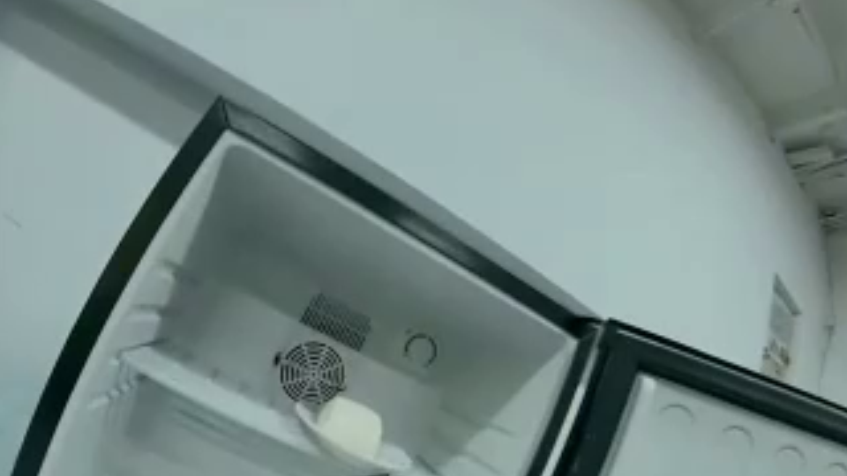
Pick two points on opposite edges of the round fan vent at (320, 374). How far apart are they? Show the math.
Physical size ≈ 8.1 cm
Edge pixels: (279, 374), (345, 374)
Apparent size = 345 − 279 = 66 px
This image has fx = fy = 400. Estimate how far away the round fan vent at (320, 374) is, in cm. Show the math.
Depth = focal length × physical size / apparent size = 400 × 8.1 / 66 = 49.1 cm
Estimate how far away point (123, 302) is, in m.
0.25
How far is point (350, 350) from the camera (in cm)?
50.3
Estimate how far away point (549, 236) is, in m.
0.96
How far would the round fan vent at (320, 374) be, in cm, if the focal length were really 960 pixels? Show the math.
Depth = focal length × physical size / apparent size = 960 × 8.1 / 66 = 117.8 cm
